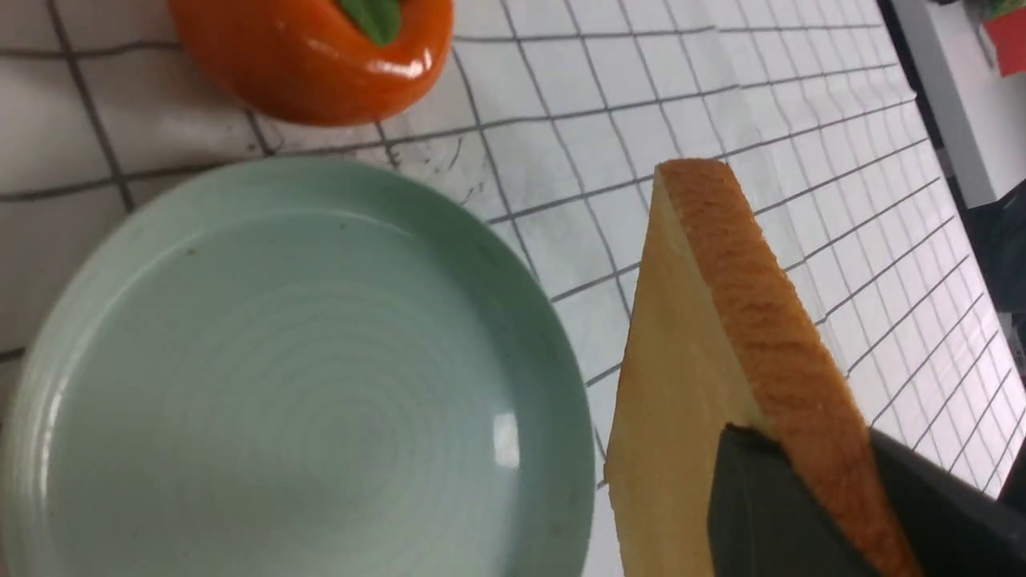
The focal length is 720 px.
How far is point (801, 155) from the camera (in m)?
0.55
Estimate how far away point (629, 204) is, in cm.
38.1
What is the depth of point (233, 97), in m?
0.23
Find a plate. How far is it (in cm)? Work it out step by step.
Pixel: (280, 385)
Edge pixels: (23, 367), (578, 367)
Apparent span = 578 - 23 = 555 px
True span ~ 18.5 cm
Distance = focal length * true span / apparent span = 720 * 18.5 / 555 = 24.0 cm
